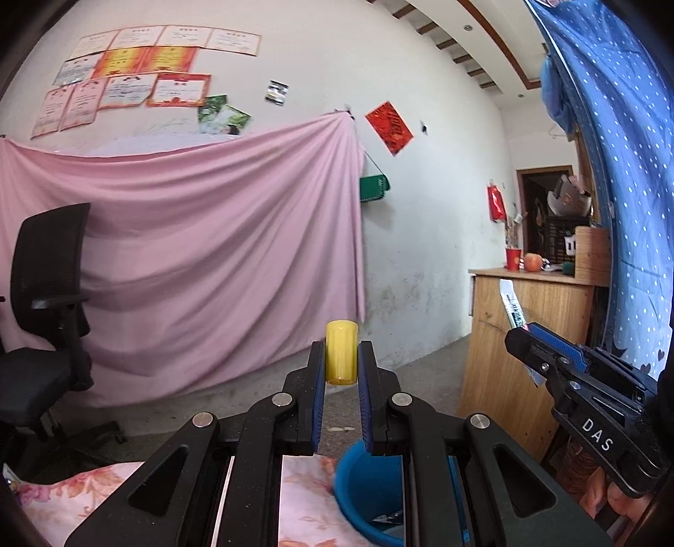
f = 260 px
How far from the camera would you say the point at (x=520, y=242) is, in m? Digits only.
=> 3.075
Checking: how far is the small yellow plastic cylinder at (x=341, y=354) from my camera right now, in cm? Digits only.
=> 11.3
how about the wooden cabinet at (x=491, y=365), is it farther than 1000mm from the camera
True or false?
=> False.
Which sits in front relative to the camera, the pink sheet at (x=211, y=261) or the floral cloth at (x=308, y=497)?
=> floral cloth
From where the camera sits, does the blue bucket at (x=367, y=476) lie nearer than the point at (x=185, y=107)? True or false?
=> True.
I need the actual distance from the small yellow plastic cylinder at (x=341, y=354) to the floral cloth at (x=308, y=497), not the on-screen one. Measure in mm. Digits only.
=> 249
